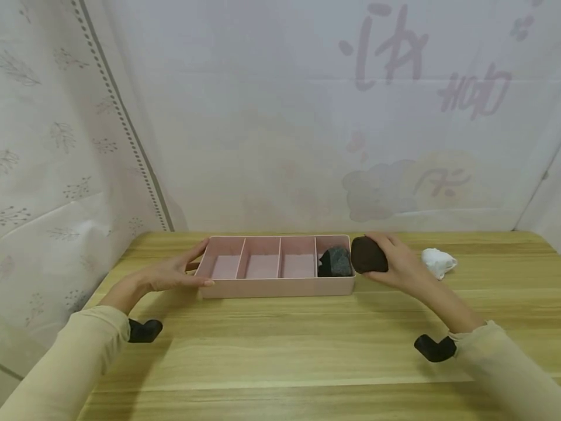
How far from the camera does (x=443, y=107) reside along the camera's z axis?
45.9 centimetres

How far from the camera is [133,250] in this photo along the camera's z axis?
0.659 meters

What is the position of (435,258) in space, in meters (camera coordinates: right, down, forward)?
(0.316, 0.110, 0.518)

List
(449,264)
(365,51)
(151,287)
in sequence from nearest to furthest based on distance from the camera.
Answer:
(365,51) < (151,287) < (449,264)

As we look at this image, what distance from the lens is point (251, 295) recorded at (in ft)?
1.768

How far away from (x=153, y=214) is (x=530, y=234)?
91.9 centimetres

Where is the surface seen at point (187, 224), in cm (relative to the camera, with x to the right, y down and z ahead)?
(-21.3, 3.7, 68.0)

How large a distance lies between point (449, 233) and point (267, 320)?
1.633ft

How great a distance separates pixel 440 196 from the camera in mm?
582

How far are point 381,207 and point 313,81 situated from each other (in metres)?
0.329

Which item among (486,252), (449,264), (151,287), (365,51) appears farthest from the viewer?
(486,252)

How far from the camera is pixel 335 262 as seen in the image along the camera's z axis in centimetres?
51.7

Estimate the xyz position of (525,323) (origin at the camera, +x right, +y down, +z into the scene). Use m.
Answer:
(0.445, 0.231, 0.438)

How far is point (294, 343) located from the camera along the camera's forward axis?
1.490 feet

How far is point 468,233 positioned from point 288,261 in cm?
46.8

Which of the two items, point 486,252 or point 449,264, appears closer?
point 449,264

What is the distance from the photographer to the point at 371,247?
425 millimetres

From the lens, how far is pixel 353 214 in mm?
608

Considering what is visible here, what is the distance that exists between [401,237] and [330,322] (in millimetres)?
307

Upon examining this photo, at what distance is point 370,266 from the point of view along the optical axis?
418 millimetres

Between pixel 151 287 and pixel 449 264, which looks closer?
pixel 151 287

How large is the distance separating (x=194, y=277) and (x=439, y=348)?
392 mm
